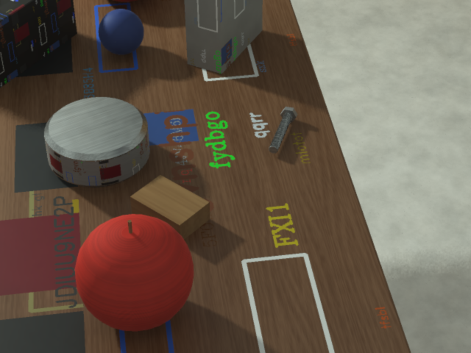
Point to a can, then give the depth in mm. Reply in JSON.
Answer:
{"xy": [97, 142], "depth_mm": 886}

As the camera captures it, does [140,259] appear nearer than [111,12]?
Yes

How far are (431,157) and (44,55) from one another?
1.160 meters

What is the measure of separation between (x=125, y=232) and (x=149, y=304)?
0.051 metres

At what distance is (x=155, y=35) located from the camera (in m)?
1.071

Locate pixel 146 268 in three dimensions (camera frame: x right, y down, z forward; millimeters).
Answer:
(-59, 61, 730)

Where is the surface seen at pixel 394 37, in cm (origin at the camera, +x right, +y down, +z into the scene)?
(34.4, -30.1, 237.9)

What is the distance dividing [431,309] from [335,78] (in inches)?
25.85

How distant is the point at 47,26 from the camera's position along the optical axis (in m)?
1.031

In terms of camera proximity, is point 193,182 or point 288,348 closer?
point 288,348

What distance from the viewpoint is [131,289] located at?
0.728 m

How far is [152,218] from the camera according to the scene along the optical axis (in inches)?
30.04

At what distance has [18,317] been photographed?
0.788 meters

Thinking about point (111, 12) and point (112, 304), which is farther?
point (111, 12)

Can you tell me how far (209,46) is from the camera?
100.6 centimetres

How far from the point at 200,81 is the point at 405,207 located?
1.011 meters

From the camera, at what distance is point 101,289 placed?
73.3 cm

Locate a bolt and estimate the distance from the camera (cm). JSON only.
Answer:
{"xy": [282, 128], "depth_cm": 93.9}

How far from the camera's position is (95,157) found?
0.875m
